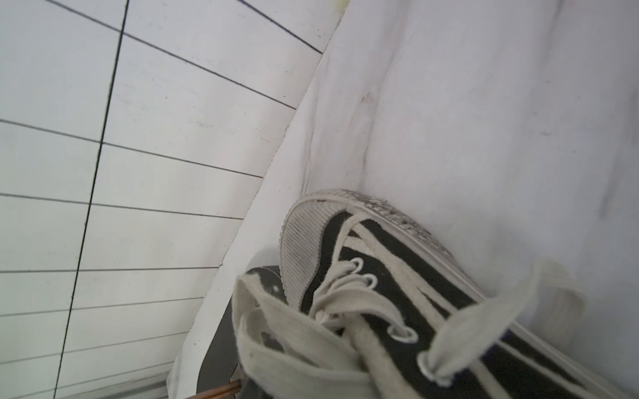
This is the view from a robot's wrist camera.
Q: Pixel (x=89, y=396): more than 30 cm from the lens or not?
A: Yes
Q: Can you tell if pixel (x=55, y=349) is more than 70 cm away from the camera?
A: No
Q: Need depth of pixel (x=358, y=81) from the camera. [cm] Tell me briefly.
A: Pixel (x=358, y=81) sits about 19.1 cm away.
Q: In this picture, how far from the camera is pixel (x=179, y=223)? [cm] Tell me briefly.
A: It's about 31.3 cm away.
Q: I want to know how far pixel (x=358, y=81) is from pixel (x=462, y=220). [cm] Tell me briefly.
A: About 10.5 cm, straight-line.
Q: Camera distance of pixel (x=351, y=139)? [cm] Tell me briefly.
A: Looks like 19.1 cm.
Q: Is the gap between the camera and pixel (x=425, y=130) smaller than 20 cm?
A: Yes
